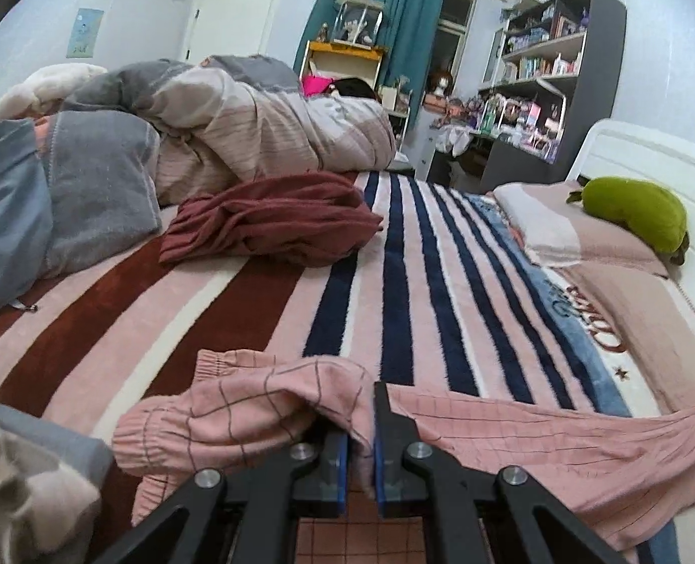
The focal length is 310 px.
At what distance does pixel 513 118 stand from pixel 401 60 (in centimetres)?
111.6

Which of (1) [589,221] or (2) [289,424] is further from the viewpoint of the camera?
(1) [589,221]

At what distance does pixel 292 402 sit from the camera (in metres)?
0.097

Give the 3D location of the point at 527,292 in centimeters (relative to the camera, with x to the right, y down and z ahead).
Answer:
(31.8, 1.2, 48.1)

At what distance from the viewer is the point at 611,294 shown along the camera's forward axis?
1.484 feet

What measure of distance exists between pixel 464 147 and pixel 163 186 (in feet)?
4.901

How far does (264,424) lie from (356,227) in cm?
32.3

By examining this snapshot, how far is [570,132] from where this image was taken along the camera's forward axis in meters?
1.037

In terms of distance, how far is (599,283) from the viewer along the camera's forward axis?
0.491 m

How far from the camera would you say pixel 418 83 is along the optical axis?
218.5 cm

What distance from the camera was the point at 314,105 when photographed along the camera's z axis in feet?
2.406

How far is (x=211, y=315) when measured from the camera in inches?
10.87

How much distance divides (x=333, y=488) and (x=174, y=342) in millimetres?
224

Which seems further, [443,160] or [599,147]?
[443,160]

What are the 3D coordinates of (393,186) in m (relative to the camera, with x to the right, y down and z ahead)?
(0.139, -0.295, 0.912)

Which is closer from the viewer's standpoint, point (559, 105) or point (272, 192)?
point (272, 192)

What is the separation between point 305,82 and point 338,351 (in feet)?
8.397

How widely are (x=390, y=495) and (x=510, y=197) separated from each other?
108.9 cm

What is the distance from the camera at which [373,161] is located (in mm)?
943

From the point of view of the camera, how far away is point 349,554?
4.88 inches

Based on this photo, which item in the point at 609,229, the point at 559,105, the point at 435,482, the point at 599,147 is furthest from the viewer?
the point at 559,105

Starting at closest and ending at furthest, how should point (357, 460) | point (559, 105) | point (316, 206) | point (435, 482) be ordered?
1. point (435, 482)
2. point (357, 460)
3. point (316, 206)
4. point (559, 105)

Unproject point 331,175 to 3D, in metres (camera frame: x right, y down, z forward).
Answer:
(-0.021, -0.136, 0.376)
